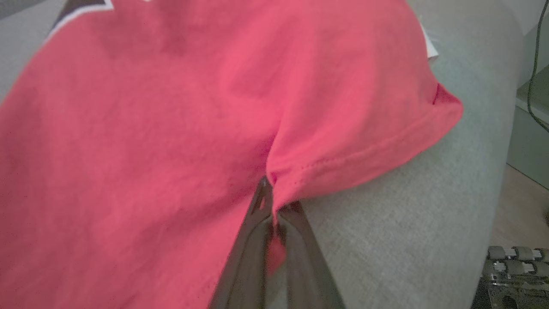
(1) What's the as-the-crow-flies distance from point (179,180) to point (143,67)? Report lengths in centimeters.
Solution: 6.2
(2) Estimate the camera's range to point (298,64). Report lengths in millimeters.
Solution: 100
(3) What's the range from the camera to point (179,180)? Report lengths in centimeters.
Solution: 9.5
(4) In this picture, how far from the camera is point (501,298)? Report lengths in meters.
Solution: 0.129
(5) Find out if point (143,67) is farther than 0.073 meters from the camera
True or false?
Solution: true
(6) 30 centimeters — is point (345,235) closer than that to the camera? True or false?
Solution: true
